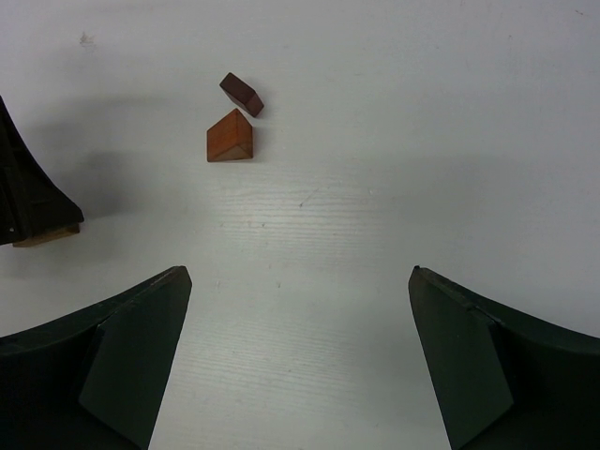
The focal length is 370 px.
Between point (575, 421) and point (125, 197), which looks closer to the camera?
point (575, 421)

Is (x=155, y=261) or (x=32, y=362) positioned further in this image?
(x=155, y=261)

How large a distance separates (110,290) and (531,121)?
0.376 m

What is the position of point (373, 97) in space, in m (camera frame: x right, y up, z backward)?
(0.064, 0.104, -0.305)

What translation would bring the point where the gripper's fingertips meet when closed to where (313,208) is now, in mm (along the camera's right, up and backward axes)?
(14, 33, -155)

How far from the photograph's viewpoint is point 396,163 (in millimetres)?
296

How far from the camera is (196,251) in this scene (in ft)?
1.040

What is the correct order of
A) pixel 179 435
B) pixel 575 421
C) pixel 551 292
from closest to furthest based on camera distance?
pixel 575 421 < pixel 551 292 < pixel 179 435

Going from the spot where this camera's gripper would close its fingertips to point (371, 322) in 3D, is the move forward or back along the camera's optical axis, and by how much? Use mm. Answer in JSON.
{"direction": "forward", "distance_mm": 138}

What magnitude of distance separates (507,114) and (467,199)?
0.074 meters

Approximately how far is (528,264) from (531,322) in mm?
220

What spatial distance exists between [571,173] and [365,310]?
186mm

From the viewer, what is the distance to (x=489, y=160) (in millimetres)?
284

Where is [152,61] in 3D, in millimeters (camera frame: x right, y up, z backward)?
(-135, 152, -343)

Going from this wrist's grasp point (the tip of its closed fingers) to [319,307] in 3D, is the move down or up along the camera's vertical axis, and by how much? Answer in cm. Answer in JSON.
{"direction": "down", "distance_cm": 4.7}

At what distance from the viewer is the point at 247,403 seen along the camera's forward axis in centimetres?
29.7

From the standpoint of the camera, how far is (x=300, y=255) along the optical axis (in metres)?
0.302

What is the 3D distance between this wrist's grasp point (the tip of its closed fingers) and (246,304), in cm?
16.8

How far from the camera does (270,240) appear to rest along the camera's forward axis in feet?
1.008

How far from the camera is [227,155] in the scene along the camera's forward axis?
0.303 meters

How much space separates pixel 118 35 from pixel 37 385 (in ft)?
1.237

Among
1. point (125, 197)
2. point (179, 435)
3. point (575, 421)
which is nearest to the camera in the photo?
point (575, 421)

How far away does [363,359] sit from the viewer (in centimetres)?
28.5

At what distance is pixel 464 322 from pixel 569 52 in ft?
0.970

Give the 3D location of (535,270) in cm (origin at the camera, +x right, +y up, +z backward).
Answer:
(17.7, -3.5, -27.1)

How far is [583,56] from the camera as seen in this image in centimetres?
28.1

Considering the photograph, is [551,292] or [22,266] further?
[22,266]
